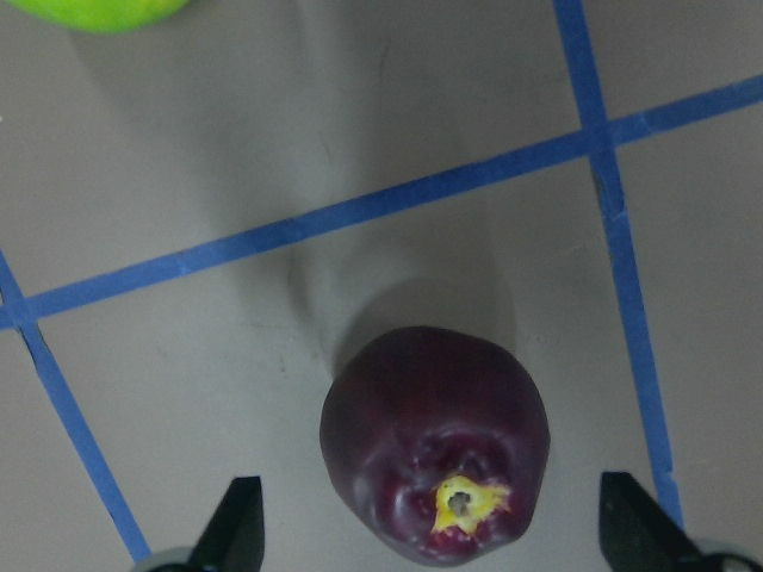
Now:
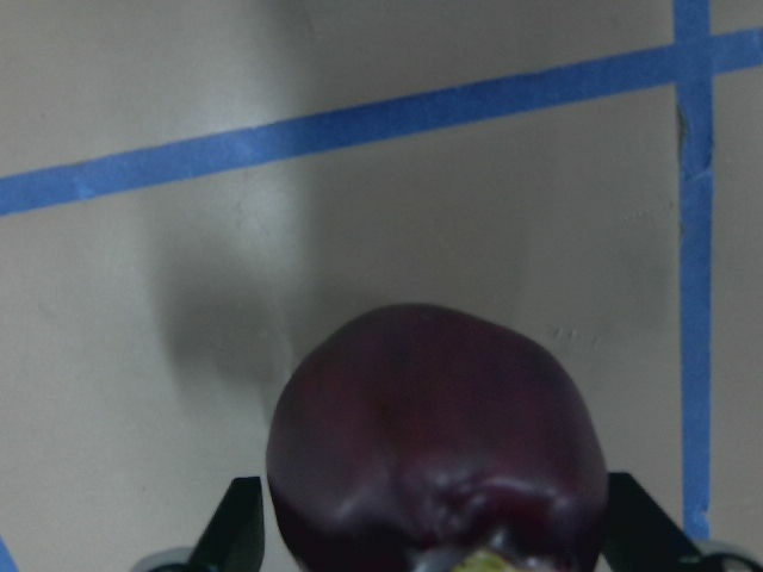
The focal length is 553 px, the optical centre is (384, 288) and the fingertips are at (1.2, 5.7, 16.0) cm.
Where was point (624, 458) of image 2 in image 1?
[597, 431]
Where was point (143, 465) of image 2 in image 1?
[233, 458]
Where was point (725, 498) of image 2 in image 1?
[686, 459]
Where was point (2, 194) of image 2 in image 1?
[131, 277]
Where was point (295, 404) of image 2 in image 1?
[334, 401]
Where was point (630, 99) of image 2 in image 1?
[555, 170]
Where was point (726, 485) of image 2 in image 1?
[685, 449]
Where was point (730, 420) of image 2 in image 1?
[678, 395]
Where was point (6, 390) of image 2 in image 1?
[135, 409]
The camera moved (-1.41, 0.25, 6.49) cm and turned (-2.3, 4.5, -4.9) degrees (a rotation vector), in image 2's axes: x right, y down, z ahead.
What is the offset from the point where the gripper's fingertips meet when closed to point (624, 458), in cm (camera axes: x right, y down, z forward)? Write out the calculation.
In image 1: (597, 431)
Lens distortion: small
Without the rotation = (597, 431) rotated by (2.3, -4.5, 4.9) degrees = (535, 419)
Parallax in x = 535 - 624 = -89 px
Pixels from centre = 535 - 384 = 151 px
Depth = (focal length * move right - pixels from centre * move ahead) / parallax = (553 * (-1.41) - 151 * 6.49) / (-89) = (-779.73 - 979.99) / (-89) = -1759.72 / (-89) = 19.8 cm
Right of the camera = (x - centre x) * depth / focal length = (624 - 384) * 19.8 / 553 = 8.6 cm
Down from the camera = (y - centre y) * depth / focal length = (458 - 288) * 19.8 / 553 = 6.1 cm
Offset = (right, down, depth) - fingertips = (8.6, 6.1, 19.8) - (1.2, 5.7, 16.0) = (7.4, 0.4, 3.8) cm
Between the fingers? no
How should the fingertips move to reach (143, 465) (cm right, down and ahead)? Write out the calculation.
In image 1: (233, 458)
Lens distortion: small
Without the rotation = (233, 458) rotated by (2.3, -4.5, 4.9) degrees = (174, 423)
Parallax in y = 423 - 465 = -42 px
Pixels from centre = 423 - 288 = 135 px
Depth = (focal length * move down - pixels from centre * move ahead) / parallax = (553 * 0.25 - 135 * 6.49) / (-42) = (138.25 - 876.15) / (-42) = -737.9 / (-42) = 17.6 cm
Right of the camera = (x - centre x) * depth / focal length = (143 - 384) * 17.6 / 553 = -7.7 cm
Down from the camera = (y - centre y) * depth / focal length = (465 - 288) * 17.6 / 553 = 5.6 cm
Offset = (right, down, depth) - fingertips = (-7.7, 5.6, 17.6) - (1.2, 5.7, 16.0) = (-8.9, -0.1, 1.6) cm
Between the fingers? no
